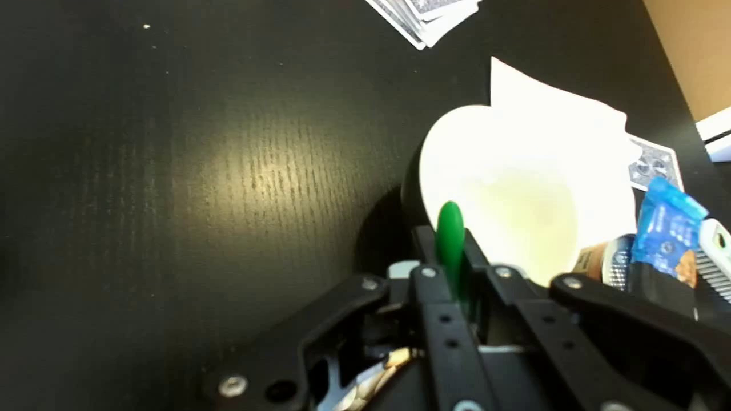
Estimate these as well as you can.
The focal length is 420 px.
Okay, how far behind the spot at column 602, row 361 does the spot at column 430, row 110 sit (m)? 0.248 m
Estimate the camera's range to the spot at column 235, row 124. In m, please. 0.257 m
Range to the spot at column 289, row 261 (m)? 0.242 m
Let me know the depth of the spot at column 416, row 87. In m, please. 0.332 m
Which one is less deep in the scene, the spot at column 561, row 32 or the spot at column 491, row 198? the spot at column 491, row 198
